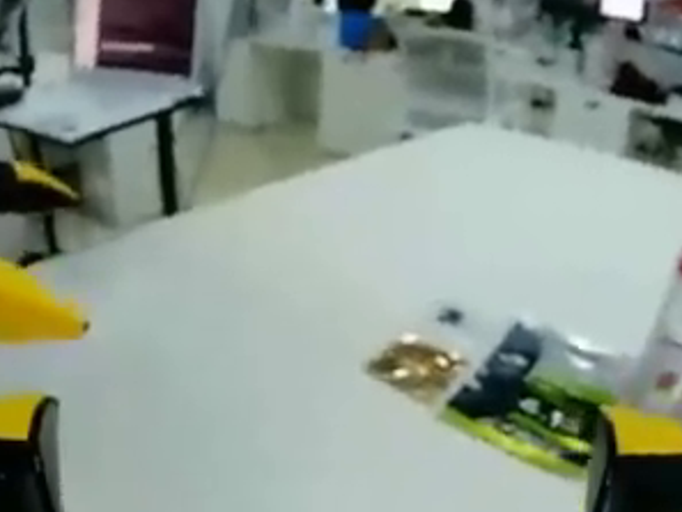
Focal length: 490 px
am i right that the point at column 70, row 497 is further from camera than the point at column 400, row 419
True or false? false
Depth to the point at column 175, row 327, please. Roughly is fine. The point at column 175, row 327 sits 406 millimeters from the camera.
How far back from the lens is the point at column 352, row 237? Roughly is fine. In camera coordinates, the point at column 352, row 237 has a depth of 582 millimeters.
